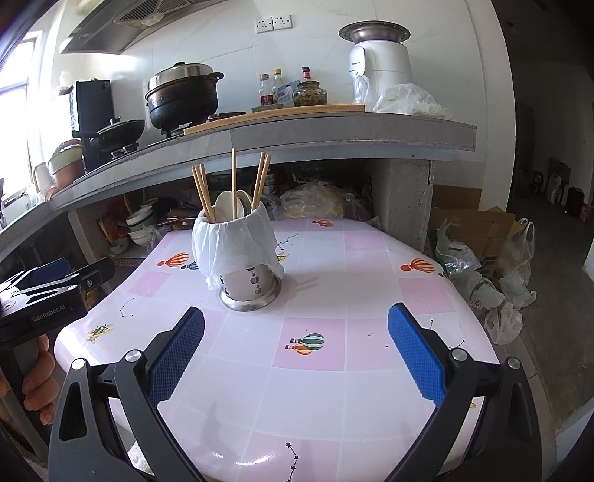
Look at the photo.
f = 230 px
Operator: Point (x=180, y=404) is how far from point (x=425, y=72)? I need it in mm.
Robot: Roughly 1371 mm
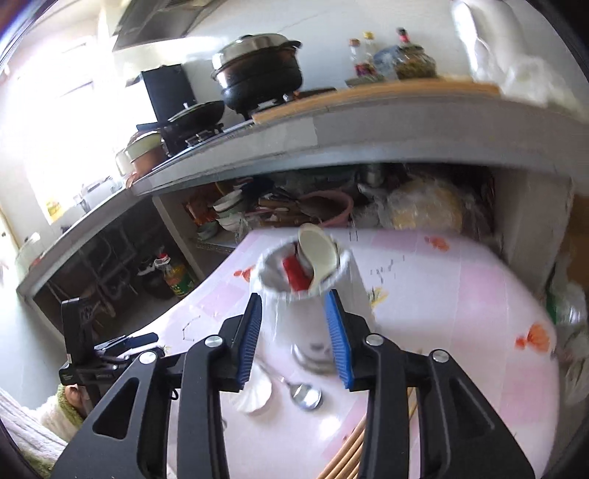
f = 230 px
Operator: Point (x=264, y=99) is how far from point (x=138, y=327)? I need it in mm.
Robot: Roughly 1459 mm
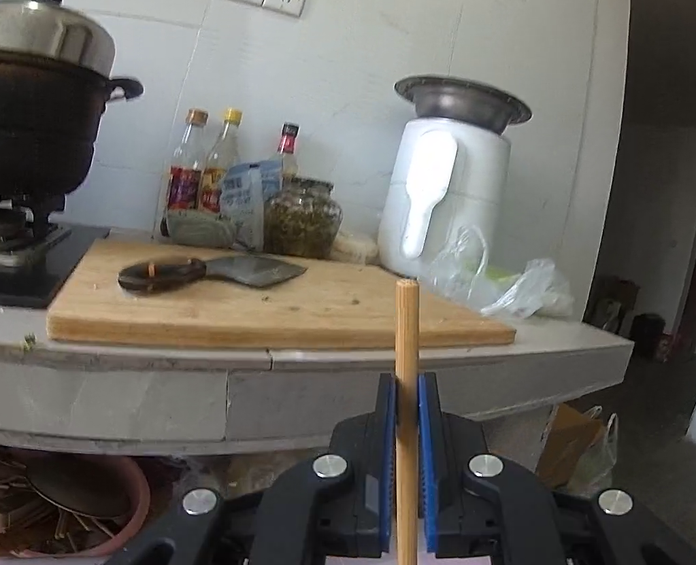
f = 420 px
Operator: Point (x=63, y=134) is how far from point (x=258, y=308)? I need it in mm.
Robot: Roughly 310 mm
